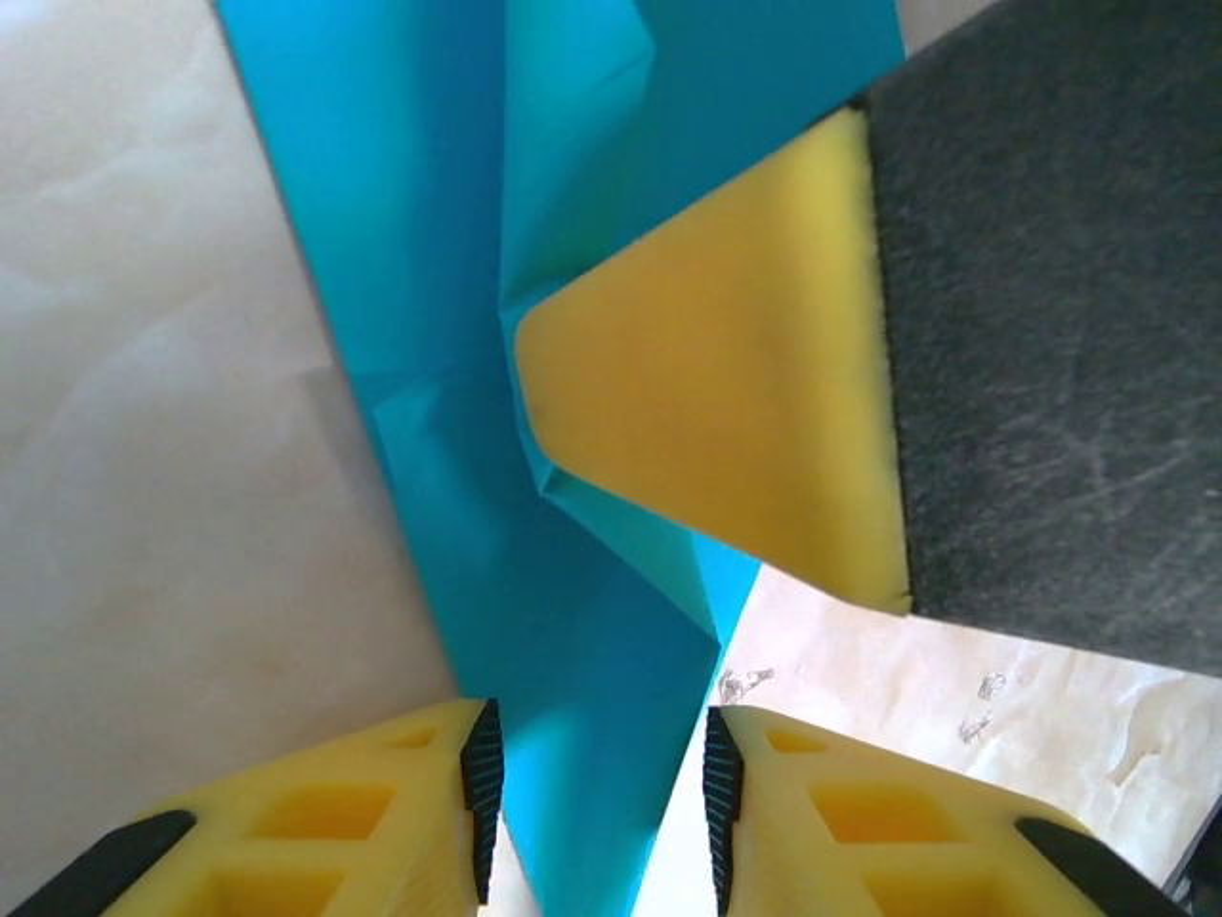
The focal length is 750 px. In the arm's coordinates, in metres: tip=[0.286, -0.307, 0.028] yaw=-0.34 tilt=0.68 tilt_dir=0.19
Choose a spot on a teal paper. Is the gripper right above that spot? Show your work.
Teal paper: pixel (468, 151)
Where the gripper would land: (549, 700)
Error right in the picture ≈ -0.011 m
Error up in the picture ≈ 0.071 m
Picture right, in the arm's axes = (cos(yaw), sin(yaw)) = (cos(-0.34), sin(-0.34)) = (0.943, -0.333)
Picture up, in the arm's axes = (-sin(yaw), cos(yaw)) = (0.333, 0.943)
Move = error right × picture right + error up × picture up = -0.011 × (0.943, -0.333) + 0.071 × (0.333, 0.943) = (0.013, 0.071) m
Goal = tip + move = (0.286, -0.307) + (0.013, 0.071) = (0.299, -0.236) m
Distance to move = √(0.013² + 0.071²) = 0.072 m
Lined up (within 0.02 m)? 0.072 ≥ 0.02, so no
